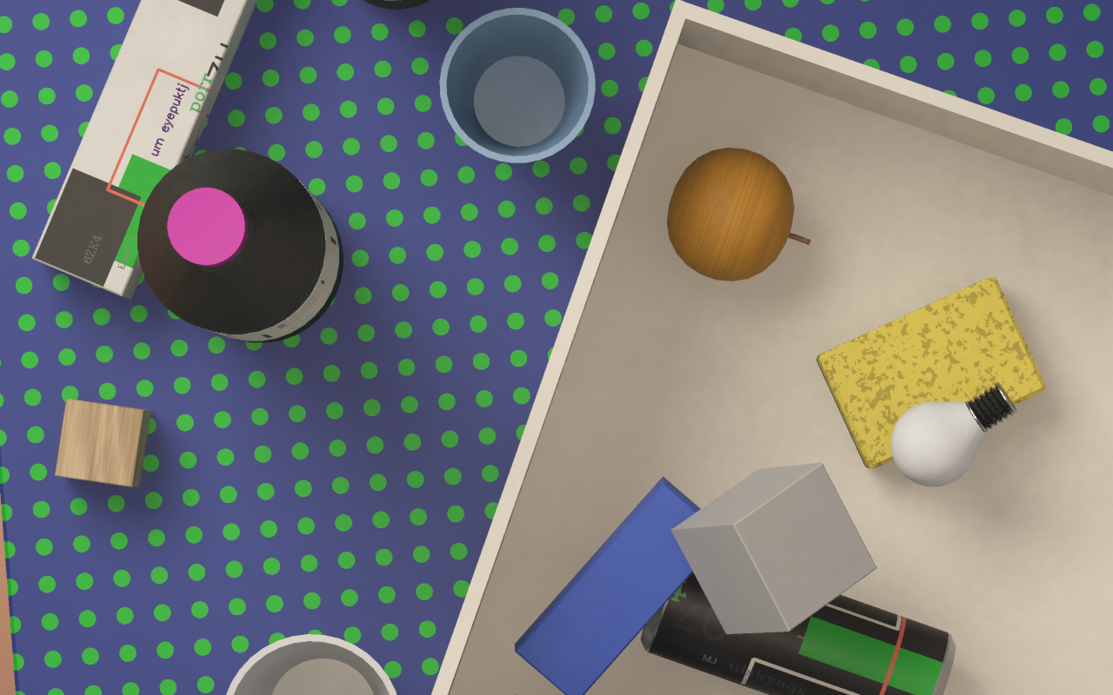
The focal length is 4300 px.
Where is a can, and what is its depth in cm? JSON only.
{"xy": [806, 652], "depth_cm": 190.3}
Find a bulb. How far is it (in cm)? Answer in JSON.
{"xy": [945, 436], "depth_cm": 189.3}
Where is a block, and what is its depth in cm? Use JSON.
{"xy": [611, 594], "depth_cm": 188.4}
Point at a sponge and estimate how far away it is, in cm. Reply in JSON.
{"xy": [929, 364], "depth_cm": 193.1}
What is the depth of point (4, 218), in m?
1.964
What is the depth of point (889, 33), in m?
1.965
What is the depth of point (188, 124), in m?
1.922
